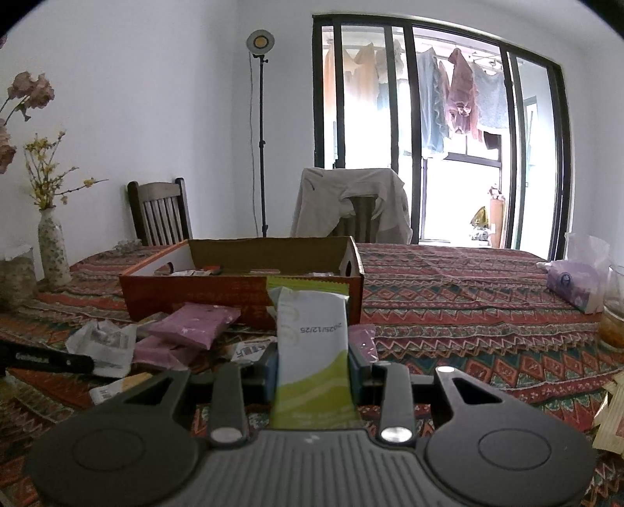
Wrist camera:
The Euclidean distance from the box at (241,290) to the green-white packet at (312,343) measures 22.9cm.
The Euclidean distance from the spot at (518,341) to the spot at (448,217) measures 361.4cm.
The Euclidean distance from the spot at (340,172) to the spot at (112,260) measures 99.9cm.
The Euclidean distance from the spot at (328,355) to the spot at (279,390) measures 2.4cm.
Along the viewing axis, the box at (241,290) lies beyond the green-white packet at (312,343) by 21.3cm.
